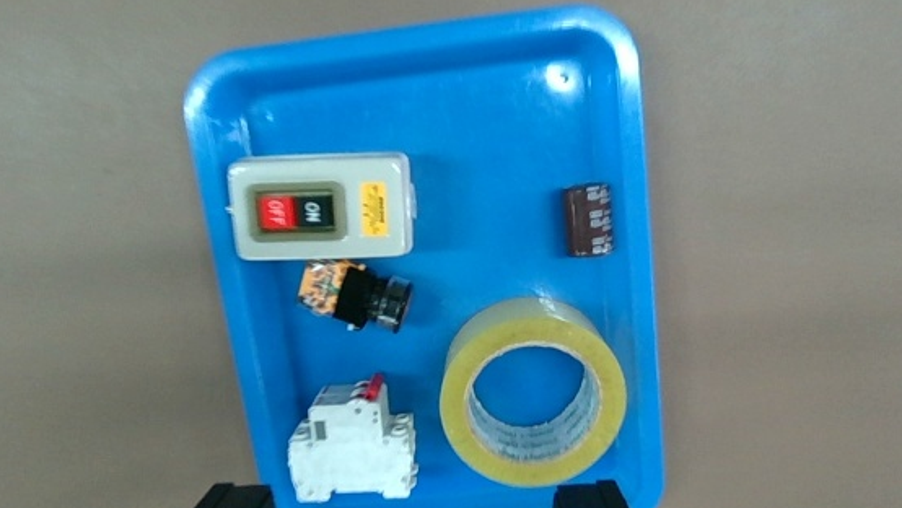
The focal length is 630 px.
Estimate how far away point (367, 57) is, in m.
0.36
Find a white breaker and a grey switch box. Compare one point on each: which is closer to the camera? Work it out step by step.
White breaker: pixel (352, 443), depth: about 40.3 cm
Grey switch box: pixel (319, 207), depth: about 35.2 cm
Compare the depths: 35.2 < 40.3
Closer: grey switch box
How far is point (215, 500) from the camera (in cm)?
14.1
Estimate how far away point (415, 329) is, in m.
0.42
